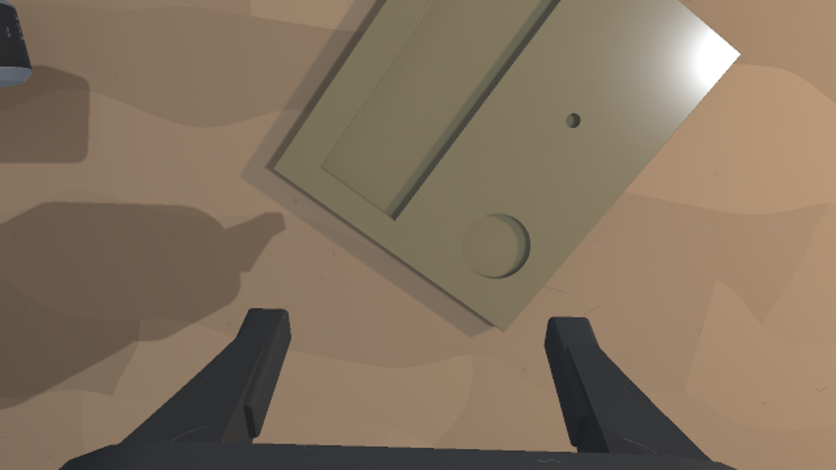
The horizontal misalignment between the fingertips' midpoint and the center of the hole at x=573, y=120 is 7.8cm.
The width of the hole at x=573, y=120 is 0.7cm.
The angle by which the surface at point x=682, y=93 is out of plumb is 90°.
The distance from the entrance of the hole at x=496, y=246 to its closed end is 0.4cm.
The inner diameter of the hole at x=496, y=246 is 3.4cm.
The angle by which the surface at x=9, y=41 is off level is 83°.
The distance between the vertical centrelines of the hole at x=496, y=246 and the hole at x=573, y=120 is 7.0cm.
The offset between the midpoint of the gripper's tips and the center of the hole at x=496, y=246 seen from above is 4.5cm.
